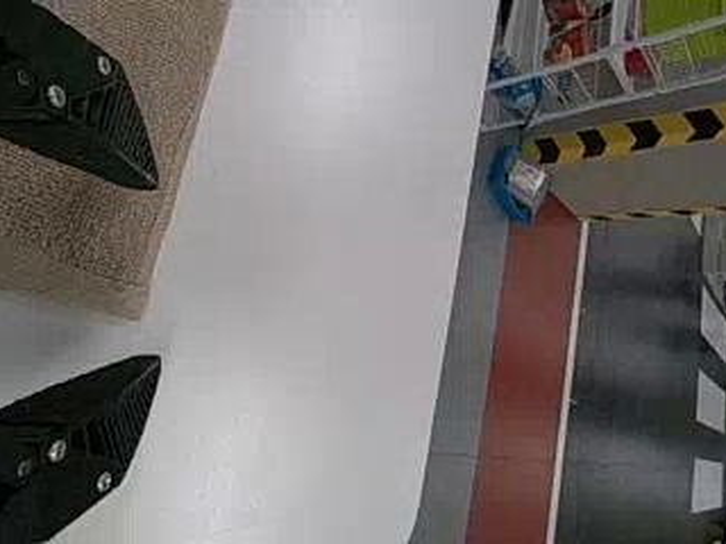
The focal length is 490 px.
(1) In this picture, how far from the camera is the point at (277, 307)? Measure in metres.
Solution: 0.263
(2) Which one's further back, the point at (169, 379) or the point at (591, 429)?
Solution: point at (591, 429)
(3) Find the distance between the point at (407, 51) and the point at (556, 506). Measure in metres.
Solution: 2.872
